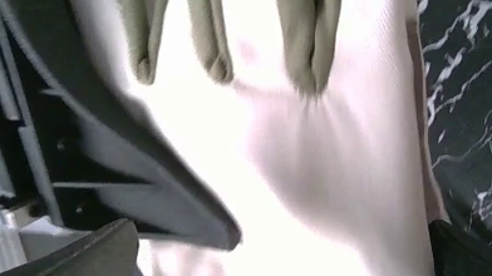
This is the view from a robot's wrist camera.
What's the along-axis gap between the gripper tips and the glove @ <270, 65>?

About 3.5 centimeters.

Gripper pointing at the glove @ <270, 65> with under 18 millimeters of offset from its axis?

No

